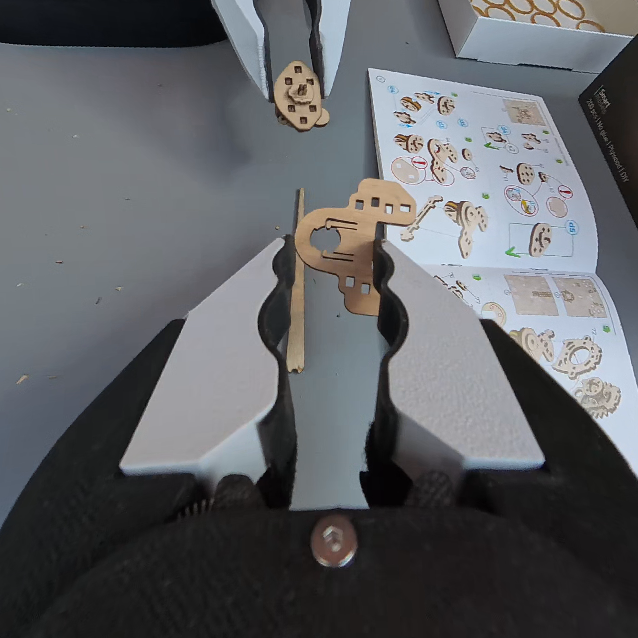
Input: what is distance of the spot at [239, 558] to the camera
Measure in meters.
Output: About 0.053 m.
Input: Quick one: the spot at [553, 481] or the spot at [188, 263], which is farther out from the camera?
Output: The spot at [188, 263].
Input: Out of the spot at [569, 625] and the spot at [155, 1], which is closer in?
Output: The spot at [569, 625].
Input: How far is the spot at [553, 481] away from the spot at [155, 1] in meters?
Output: About 0.301 m.
